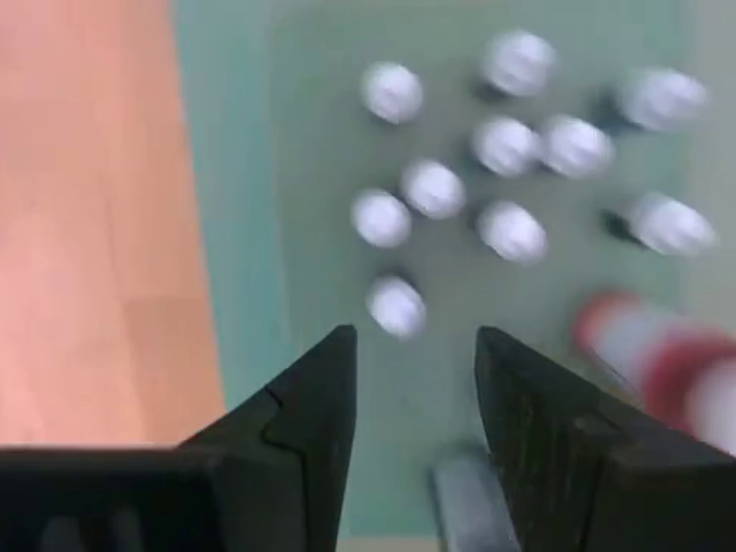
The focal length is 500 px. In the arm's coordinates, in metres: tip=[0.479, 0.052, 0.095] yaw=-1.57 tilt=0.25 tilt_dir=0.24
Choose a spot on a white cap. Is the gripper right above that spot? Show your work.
White cap: at (390, 86)
Spot straight below the gripper: (415, 310)
Gap right in the picture ≈ -0.009 m
Gap up in the picture ≈ 0.072 m
Picture right, in the arm's axes = (cos(yaw), sin(yaw)) = (cos(-1.57), sin(-1.57)) = (0.001, -1.000)
Picture up, in the arm's axes = (-sin(yaw), cos(yaw)) = (1.000, 0.001)
Move = gap right · picture right + gap up · picture up = -0.009 · (0.001, -1.000) + 0.072 · (1.000, 0.001) = (0.072, 0.009) m
New position = tip + move = (0.479, 0.052) + (0.072, 0.009) = (0.551, 0.061) m
Distance to move = √(0.072² + 0.009²) = 0.073 m
Lined up (within 0.02 m)? 0.073 ≥ 0.02, so no
